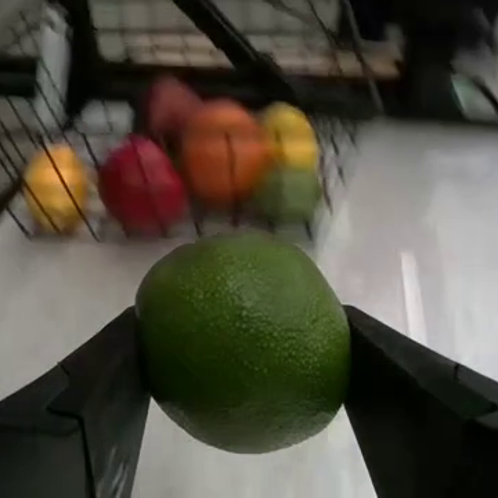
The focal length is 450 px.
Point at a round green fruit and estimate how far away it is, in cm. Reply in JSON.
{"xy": [245, 339], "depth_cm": 8.2}
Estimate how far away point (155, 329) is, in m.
0.09
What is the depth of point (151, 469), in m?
0.25
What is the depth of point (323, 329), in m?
0.09
